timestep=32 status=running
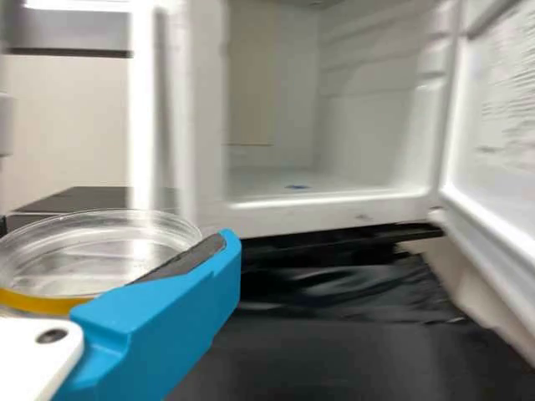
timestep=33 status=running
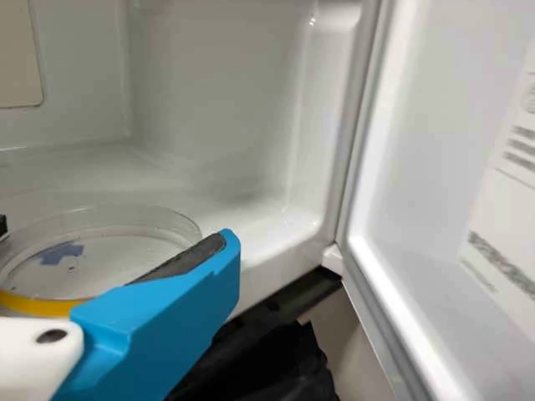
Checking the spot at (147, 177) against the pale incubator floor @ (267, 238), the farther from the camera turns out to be the spot at (147, 177).
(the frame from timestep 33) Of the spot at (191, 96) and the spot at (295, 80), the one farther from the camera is the spot at (191, 96).
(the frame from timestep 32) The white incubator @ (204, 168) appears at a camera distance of 333 mm.
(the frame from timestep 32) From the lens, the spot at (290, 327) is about 305 mm away.
